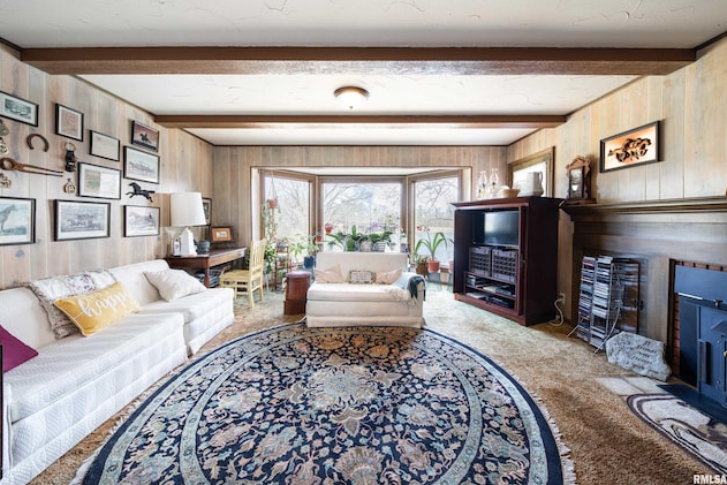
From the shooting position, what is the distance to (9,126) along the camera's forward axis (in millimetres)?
2063

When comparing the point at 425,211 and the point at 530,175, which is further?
the point at 425,211

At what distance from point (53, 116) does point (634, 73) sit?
471 centimetres

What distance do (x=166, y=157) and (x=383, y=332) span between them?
3.51 meters

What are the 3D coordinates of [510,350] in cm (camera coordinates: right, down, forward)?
(139, 102, 273)

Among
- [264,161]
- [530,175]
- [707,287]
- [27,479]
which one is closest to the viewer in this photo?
[27,479]

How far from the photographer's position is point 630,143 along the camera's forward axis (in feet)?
8.81

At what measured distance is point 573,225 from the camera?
135 inches

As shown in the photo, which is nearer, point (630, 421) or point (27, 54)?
point (630, 421)

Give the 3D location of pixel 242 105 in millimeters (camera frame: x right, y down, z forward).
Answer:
(-1369, -1548, 3232)

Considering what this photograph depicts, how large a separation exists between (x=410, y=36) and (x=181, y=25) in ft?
5.09

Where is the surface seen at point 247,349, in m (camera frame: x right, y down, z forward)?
(-1.09, 1.00, 2.69)

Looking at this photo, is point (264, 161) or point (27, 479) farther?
point (264, 161)

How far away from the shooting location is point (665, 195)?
2.40m

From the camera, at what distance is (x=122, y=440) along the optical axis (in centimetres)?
159

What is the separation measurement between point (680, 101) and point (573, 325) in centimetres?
233

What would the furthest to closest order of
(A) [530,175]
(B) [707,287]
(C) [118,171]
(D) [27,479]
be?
(A) [530,175] > (C) [118,171] > (B) [707,287] > (D) [27,479]

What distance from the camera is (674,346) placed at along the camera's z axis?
234cm

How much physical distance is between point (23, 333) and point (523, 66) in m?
3.94

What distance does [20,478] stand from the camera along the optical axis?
4.25ft

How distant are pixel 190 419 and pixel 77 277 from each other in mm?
1599

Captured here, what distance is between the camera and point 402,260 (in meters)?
3.81

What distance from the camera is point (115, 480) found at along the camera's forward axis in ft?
4.38
